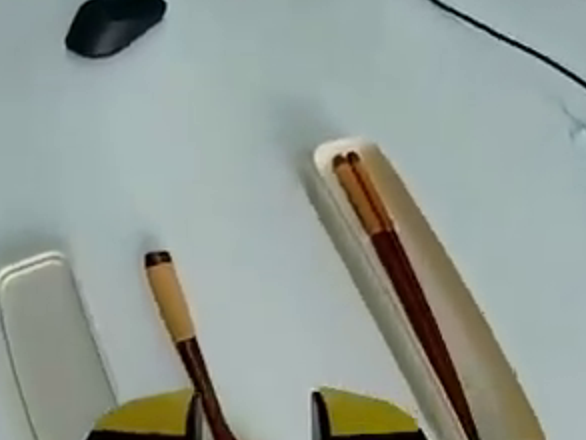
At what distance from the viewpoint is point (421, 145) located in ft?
1.065

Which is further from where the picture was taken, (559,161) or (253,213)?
(559,161)

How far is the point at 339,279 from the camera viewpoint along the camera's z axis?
0.252m

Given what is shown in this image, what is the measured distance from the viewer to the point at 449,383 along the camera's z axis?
0.220 metres

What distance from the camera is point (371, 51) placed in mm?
381

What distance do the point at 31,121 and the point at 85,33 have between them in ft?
0.302

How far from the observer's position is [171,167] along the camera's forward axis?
27.2 cm

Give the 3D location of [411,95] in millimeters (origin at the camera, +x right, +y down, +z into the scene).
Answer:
(107, -110, 355)

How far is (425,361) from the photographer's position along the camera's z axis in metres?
0.211

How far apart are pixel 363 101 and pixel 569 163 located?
0.227 meters

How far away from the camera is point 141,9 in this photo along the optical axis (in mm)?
323

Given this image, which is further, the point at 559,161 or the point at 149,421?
the point at 559,161

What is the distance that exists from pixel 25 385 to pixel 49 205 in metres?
0.117

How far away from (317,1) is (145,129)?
25.5cm

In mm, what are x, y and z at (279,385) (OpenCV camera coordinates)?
(-6, 88, 214)

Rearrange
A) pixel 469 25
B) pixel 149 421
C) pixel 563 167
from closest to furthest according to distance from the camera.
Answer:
pixel 149 421
pixel 563 167
pixel 469 25

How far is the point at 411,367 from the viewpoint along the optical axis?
225mm

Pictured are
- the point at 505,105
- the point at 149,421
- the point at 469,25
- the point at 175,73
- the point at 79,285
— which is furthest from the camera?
the point at 469,25

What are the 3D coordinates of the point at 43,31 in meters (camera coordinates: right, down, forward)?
(-0.238, -0.184, 0.327)

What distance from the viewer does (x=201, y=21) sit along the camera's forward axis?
0.363m

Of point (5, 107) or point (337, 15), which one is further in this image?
point (337, 15)

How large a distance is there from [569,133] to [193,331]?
425 mm

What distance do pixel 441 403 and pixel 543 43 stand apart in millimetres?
532
